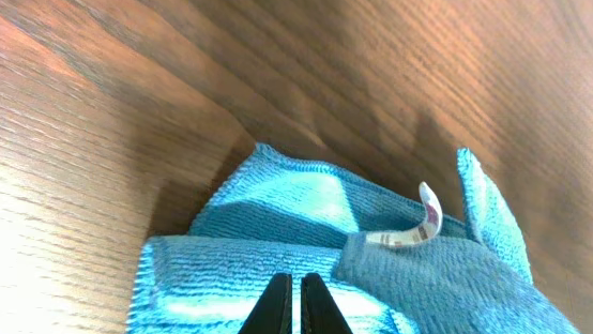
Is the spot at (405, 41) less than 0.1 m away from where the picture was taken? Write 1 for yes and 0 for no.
0
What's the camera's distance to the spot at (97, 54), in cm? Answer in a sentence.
Measured from the camera, the spot at (97, 54) is 12.7 cm away.
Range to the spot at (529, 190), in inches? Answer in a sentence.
Seen from the camera, the spot at (529, 190) lies at a depth of 11.0 in.
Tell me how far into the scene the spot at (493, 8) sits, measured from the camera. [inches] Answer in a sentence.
The spot at (493, 8) has a depth from the camera of 9.2 in.
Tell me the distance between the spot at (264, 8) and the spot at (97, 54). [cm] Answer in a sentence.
The spot at (97, 54) lies at a distance from the spot at (264, 8) of about 7.3 cm.
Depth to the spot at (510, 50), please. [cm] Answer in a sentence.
The spot at (510, 50) is at a depth of 24.8 cm.
